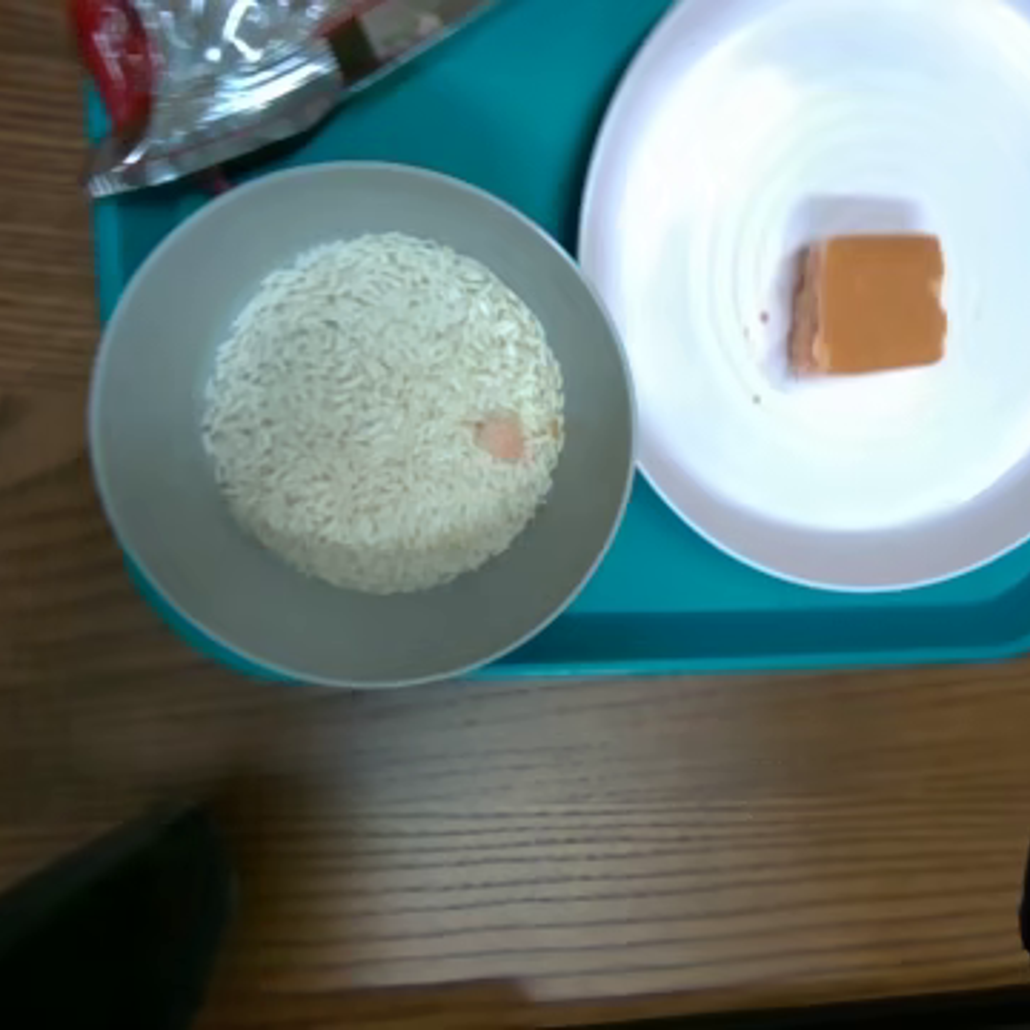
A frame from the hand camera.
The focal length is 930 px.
> Do you know how wide the small grey bowl is?
12.1 cm.
> how far away is the teal tray @ (484, 113) from the small grey bowl @ (319, 633)
14.2 cm.
